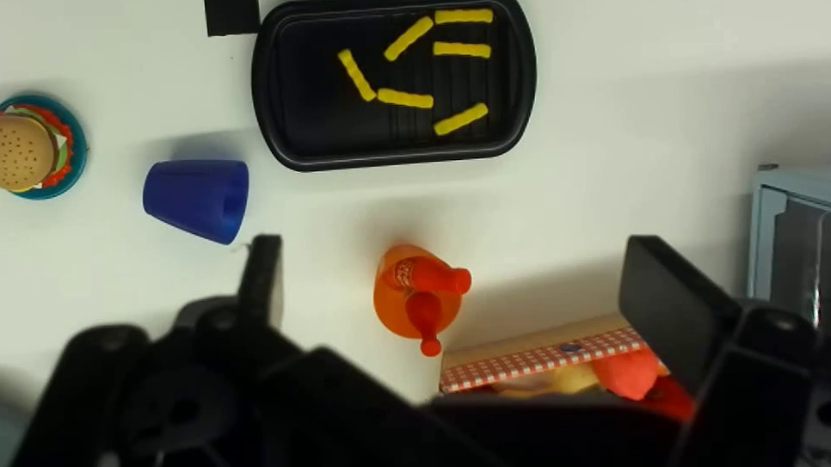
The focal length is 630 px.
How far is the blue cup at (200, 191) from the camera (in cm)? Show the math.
Physical size ≈ 9.5 cm
Edges: (147, 174), (245, 207)
Size in the image = √((245 - 147)² + (207 - 174)²) = 103 px
Depth = focal length · physical size / size in the image = 630 · 9.5 / 103 = 58.1 cm
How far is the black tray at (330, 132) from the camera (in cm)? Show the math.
Physical size ≈ 25.8 cm
Edges: (252, 90), (534, 68)
Size in the image = √((534 - 252)² + (90 - 68)²) = 283 px
Depth = focal length · physical size / size in the image = 630 · 25.8 / 283 = 57.4 cm
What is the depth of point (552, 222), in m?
0.625
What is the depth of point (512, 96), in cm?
58.6
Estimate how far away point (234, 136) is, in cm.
60.2
